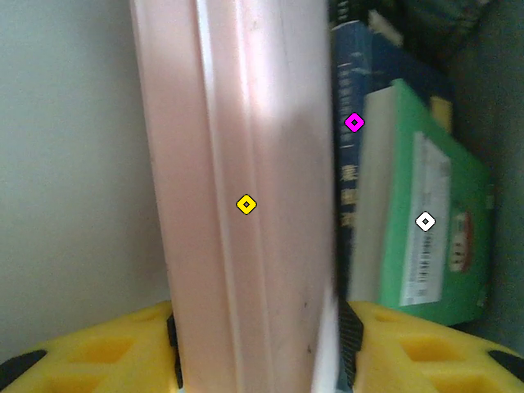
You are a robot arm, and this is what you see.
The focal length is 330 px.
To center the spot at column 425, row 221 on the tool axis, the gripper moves 6 centimeters right and 1 centimeter up.
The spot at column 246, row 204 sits 4 centimeters from the gripper's fingertips.
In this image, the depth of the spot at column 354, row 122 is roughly 12 centimeters.
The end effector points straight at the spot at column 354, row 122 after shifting 3 centimeters right and 4 centimeters up.
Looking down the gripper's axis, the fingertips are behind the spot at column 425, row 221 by 4 centimeters.
